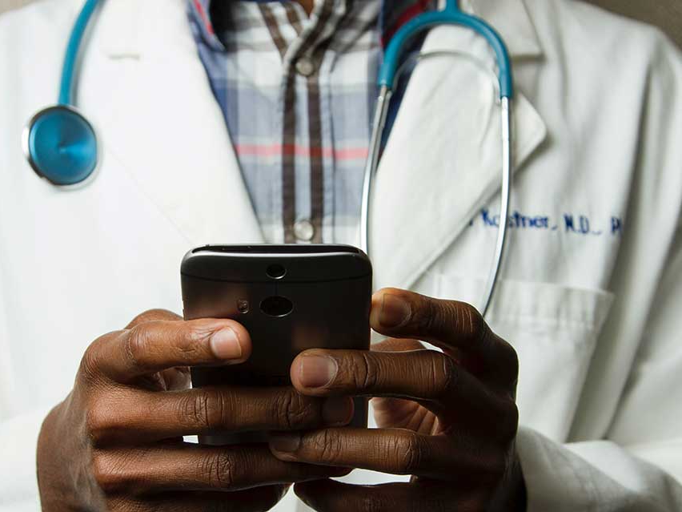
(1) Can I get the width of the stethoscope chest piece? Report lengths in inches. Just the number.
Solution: 1.8
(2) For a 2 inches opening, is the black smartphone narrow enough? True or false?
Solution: false
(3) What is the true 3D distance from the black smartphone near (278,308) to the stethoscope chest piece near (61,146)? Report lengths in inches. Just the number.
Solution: 9.6
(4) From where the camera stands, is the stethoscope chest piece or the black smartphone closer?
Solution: black smartphone
